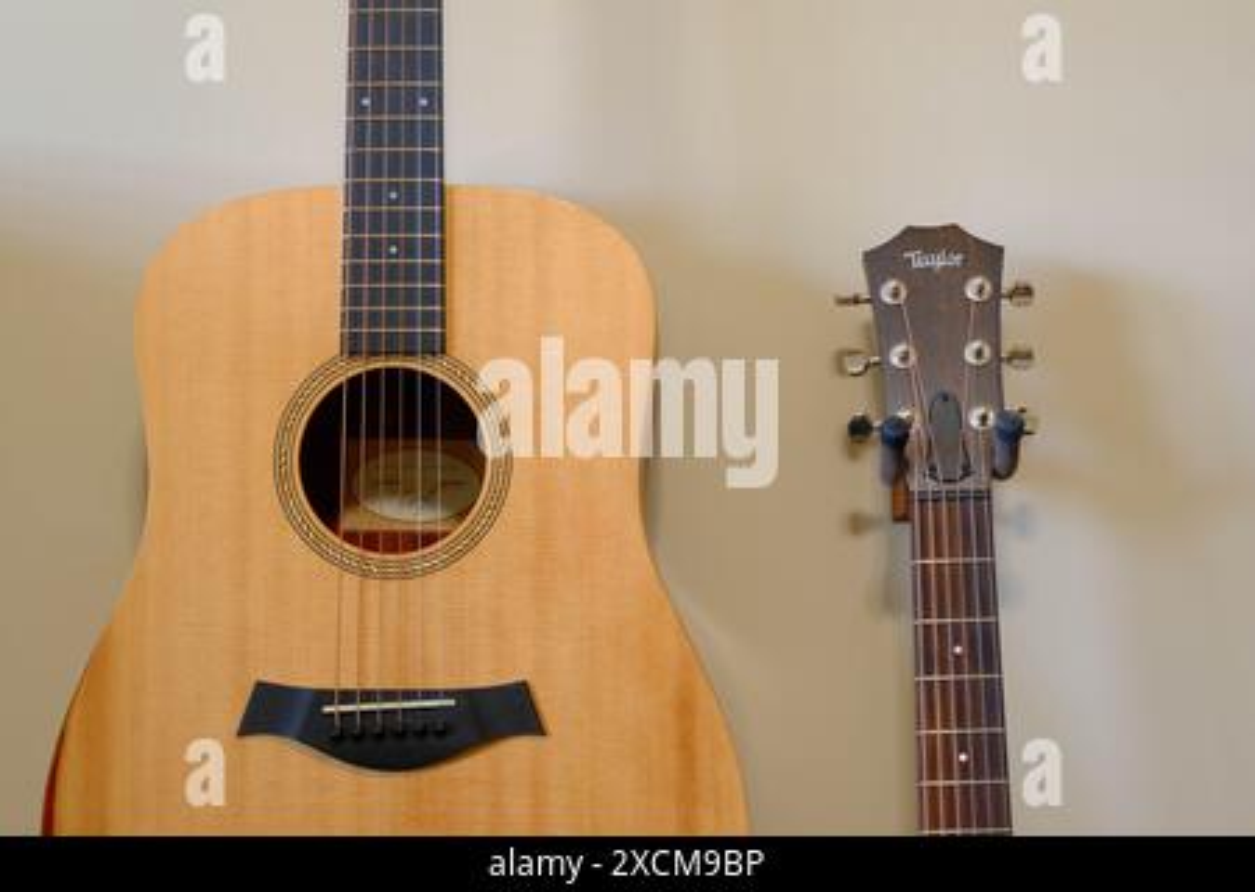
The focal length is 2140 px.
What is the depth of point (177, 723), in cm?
112.1
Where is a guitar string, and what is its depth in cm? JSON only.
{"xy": [969, 614], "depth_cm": 119.3}
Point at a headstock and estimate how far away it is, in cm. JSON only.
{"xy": [941, 360], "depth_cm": 122.2}
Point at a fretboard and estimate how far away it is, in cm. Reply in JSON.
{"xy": [957, 667], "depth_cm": 118.8}
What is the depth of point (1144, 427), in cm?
130.1
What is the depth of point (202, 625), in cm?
113.1
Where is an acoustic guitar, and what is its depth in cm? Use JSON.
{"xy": [946, 500], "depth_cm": 120.8}
